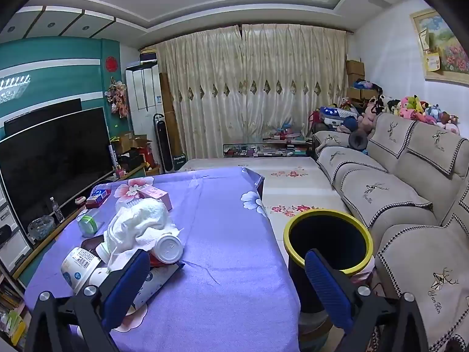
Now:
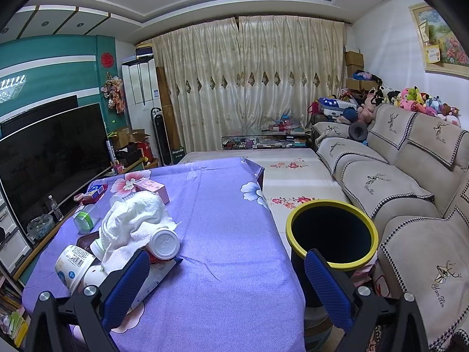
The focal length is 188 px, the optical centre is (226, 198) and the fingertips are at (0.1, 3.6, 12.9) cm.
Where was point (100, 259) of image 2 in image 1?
[106, 261]
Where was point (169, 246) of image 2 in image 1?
[172, 251]
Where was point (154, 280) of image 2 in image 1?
[157, 283]
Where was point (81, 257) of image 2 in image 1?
[87, 259]
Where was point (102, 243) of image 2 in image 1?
[107, 246]
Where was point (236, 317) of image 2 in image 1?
[234, 318]
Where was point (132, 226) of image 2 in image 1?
[138, 231]
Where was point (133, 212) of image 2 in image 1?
[139, 218]
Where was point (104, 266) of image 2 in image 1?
[110, 268]
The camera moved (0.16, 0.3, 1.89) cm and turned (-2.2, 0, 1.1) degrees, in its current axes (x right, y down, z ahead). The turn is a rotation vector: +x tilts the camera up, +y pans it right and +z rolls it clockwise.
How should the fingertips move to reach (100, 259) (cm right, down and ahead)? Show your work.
In image 1: (106, 261)
Lens distortion: too large to triangulate
Depth by eye ≈ 24.5 cm
Right of the camera ≈ -20.6 cm
Down from the camera ≈ 9.8 cm
From the fingertips = (right, down, depth) - fingertips = (-20.6, 9.8, 24.5) - (0.1, 3.6, 12.9) = (-20.7, 6.2, 11.6) cm
Would closing now pinch that exact spot? no
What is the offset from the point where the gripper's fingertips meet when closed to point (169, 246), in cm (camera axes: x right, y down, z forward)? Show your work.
In image 1: (172, 251)
Lens distortion: small
With the camera's turn undone = (172, 251) rotated by (2.2, 0, -1.1) degrees = (173, 244)
Disparity in x = 173 - 169 = 4 px, too small to triangulate
Depth by eye ≈ 25.5 cm
Right of the camera ≈ -8.2 cm
Down from the camera ≈ 6.8 cm
From the fingertips = (right, down, depth) - fingertips = (-8.2, 6.8, 25.5) - (0.1, 3.6, 12.9) = (-8.3, 3.2, 12.6) cm
Would closing now pinch that exact spot? no
